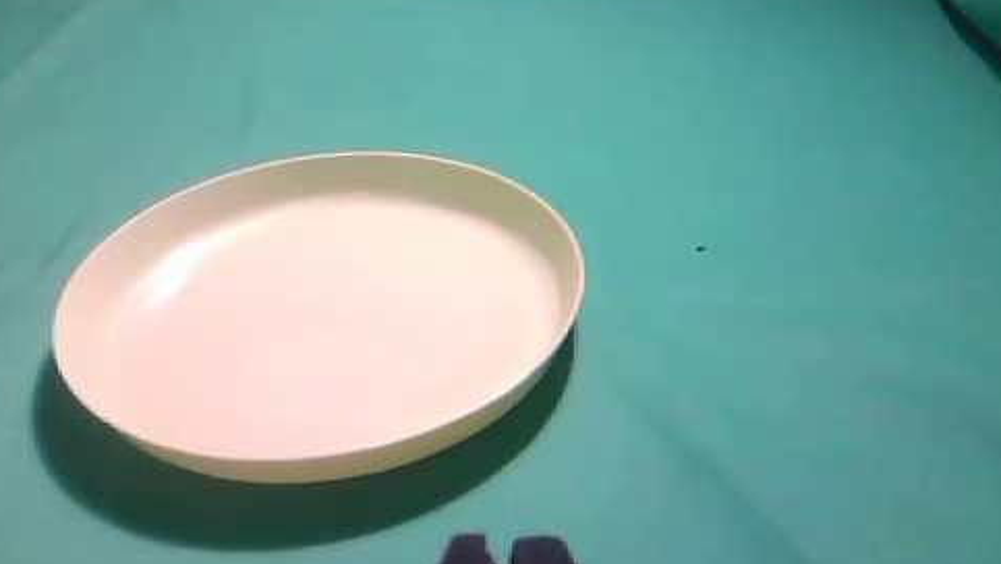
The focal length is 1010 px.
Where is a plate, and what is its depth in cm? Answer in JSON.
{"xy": [320, 314], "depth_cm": 38.5}
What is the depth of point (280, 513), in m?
0.31
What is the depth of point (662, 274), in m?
0.40
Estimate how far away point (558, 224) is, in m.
0.39
